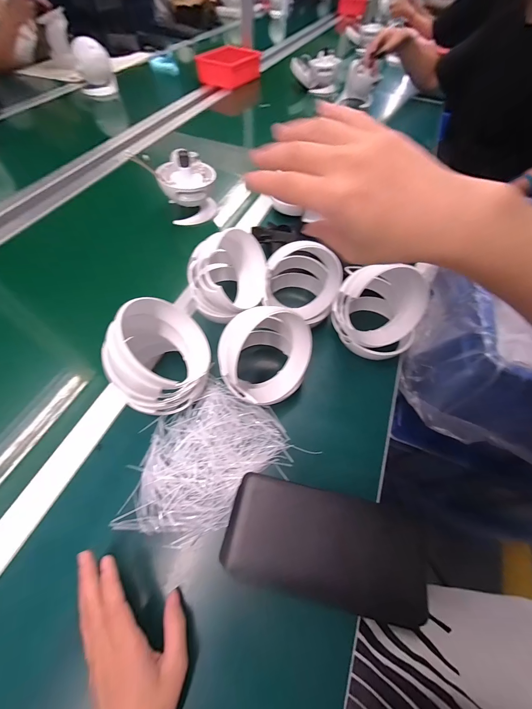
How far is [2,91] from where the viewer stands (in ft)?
3.746

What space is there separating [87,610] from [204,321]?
366 millimetres

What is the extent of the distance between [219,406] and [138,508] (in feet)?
0.480

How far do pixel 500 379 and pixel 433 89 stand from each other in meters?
1.415

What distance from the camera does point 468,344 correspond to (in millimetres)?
354

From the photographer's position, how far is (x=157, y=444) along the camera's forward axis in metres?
0.347

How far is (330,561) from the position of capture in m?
0.212

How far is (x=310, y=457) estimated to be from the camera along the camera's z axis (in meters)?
0.348

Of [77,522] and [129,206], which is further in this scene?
[129,206]

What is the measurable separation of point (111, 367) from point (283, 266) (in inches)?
12.26

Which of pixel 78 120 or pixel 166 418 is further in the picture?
pixel 78 120

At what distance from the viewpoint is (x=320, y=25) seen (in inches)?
74.21

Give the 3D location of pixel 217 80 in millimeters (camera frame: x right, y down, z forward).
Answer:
(-191, -1087, 1078)

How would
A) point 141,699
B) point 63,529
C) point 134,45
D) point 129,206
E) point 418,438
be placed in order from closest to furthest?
1. point 141,699
2. point 63,529
3. point 418,438
4. point 129,206
5. point 134,45

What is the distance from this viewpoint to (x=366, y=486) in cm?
33.4

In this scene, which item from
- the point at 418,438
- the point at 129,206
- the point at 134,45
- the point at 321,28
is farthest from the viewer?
the point at 321,28

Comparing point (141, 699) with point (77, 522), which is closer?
point (141, 699)

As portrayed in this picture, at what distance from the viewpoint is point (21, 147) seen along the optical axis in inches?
54.07

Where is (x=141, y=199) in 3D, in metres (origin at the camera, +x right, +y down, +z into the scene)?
(-0.285, -0.355, 0.625)

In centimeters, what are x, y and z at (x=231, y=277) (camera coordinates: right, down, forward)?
(-6.3, -14.2, 50.2)

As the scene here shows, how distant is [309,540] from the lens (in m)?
0.218

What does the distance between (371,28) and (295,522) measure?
228.3 cm

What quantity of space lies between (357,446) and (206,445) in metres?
0.199
